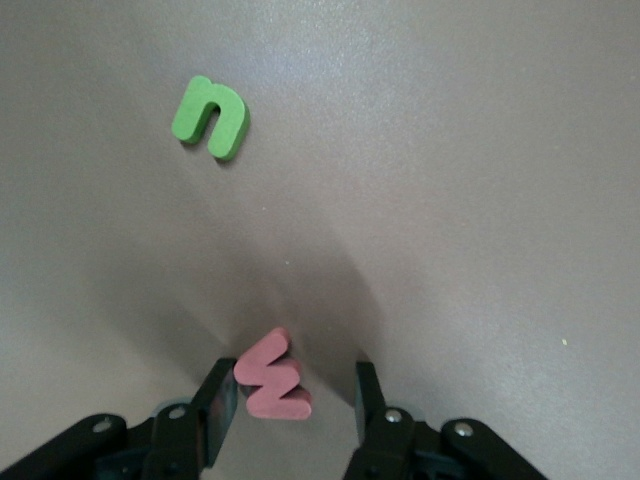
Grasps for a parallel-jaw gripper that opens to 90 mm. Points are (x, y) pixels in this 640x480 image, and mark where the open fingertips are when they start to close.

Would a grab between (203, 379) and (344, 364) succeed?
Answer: Yes

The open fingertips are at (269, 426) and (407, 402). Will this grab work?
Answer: No

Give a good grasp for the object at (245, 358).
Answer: [[217, 391], [328, 360]]

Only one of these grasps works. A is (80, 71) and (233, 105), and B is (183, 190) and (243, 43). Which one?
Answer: B

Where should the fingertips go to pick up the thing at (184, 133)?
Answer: [[157, 93], [272, 145]]

